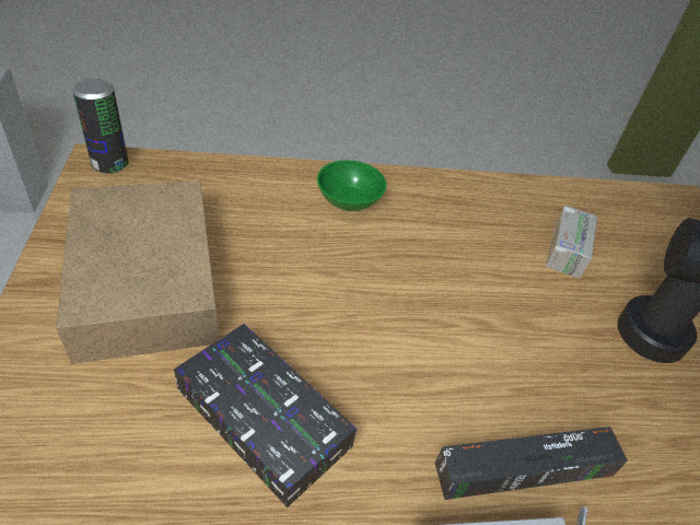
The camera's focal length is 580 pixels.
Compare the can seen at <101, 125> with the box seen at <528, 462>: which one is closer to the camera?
box
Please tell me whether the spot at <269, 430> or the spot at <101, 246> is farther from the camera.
spot at <101, 246>
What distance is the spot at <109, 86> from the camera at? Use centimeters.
82.9
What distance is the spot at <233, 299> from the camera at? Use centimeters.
75.9
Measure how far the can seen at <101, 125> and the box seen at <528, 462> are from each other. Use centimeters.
71.4
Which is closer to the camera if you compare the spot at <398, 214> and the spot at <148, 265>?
spot at <148, 265>
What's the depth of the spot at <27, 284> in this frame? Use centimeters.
74.1
